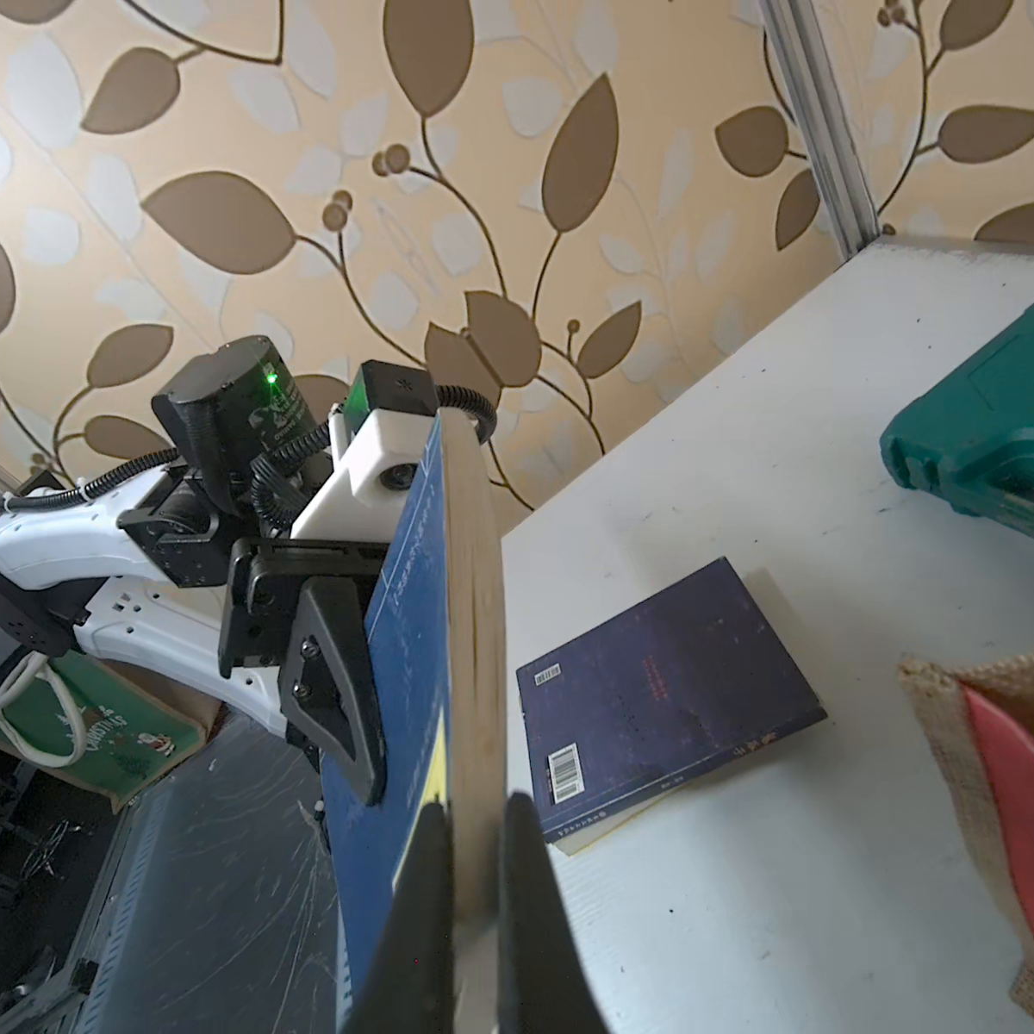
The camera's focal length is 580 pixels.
From this photo, how wide is the book at (680,687)?
Answer: The true width of the book at (680,687) is 144mm.
What distance is the book at (680,687) from the camera at?
Answer: In this image, the depth of the book at (680,687) is roughly 427mm.
How long is the book at (680,687) at its longest point?
Answer: In the real world, the longest dimension of the book at (680,687) is about 204mm.
